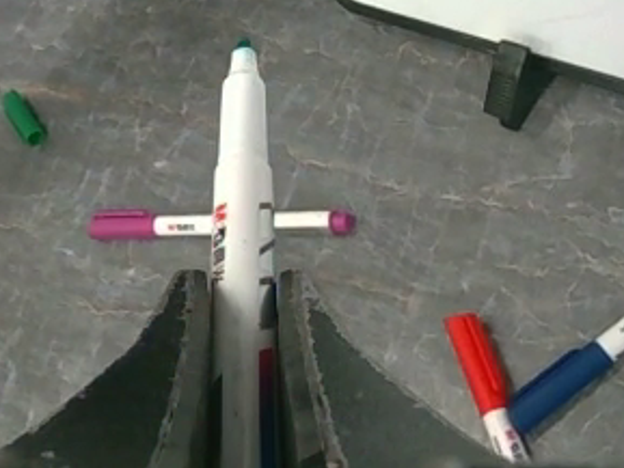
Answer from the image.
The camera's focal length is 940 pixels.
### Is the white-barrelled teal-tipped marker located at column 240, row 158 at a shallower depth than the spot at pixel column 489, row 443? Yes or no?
Yes

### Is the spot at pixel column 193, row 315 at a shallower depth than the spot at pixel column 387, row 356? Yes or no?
Yes

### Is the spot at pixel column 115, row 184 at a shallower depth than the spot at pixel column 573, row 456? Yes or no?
No

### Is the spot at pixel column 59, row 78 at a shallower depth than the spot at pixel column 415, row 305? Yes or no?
No

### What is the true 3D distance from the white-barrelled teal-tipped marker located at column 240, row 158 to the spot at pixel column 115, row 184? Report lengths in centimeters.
34.1

